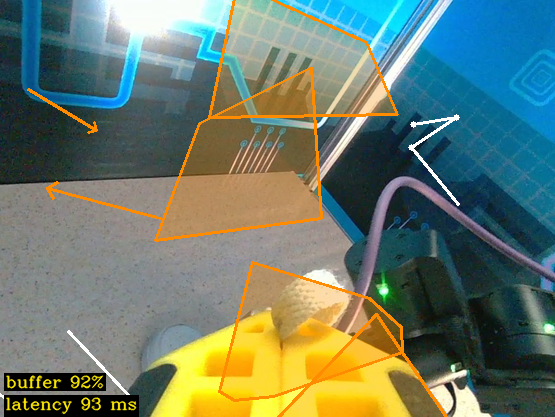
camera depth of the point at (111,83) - 0.477 metres
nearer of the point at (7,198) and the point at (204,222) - The point at (7,198)
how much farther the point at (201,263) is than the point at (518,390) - 0.355 metres
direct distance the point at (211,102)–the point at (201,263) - 0.283 metres
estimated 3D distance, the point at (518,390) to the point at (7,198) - 0.616 metres
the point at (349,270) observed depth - 0.247 metres
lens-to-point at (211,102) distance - 0.599 metres
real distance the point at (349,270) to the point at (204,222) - 0.428 metres
